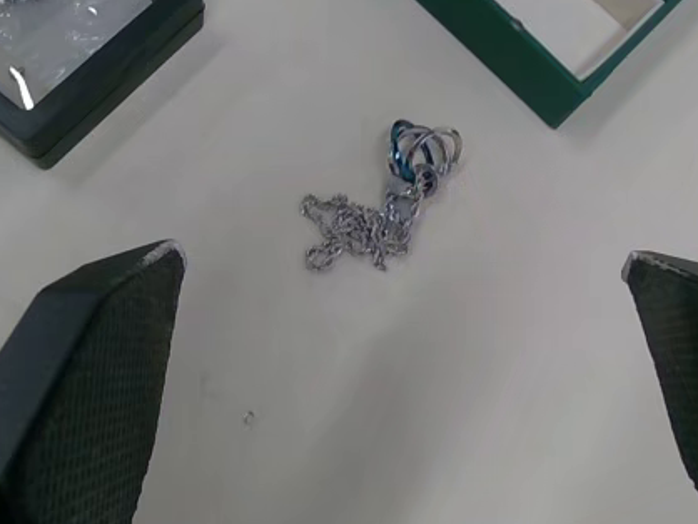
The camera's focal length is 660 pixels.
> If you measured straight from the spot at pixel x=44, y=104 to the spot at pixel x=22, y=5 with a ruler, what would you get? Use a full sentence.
The real-world distance between the spot at pixel x=44, y=104 and the spot at pixel x=22, y=5 is approximately 4.3cm.
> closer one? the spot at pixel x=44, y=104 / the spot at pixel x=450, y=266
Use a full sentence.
Measured from the camera, the closer of the spot at pixel x=44, y=104 and the spot at pixel x=450, y=266 is the spot at pixel x=44, y=104.
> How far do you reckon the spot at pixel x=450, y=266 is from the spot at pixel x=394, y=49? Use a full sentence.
The distance separating the spot at pixel x=450, y=266 and the spot at pixel x=394, y=49 is roughly 7.5cm.
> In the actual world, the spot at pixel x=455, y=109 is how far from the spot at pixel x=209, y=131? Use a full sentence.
Measured point to point, the spot at pixel x=455, y=109 and the spot at pixel x=209, y=131 are 7.9cm apart.
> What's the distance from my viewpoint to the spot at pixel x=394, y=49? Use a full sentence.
The range from the camera to the spot at pixel x=394, y=49 is 21.1cm.
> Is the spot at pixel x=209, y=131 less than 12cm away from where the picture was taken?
no
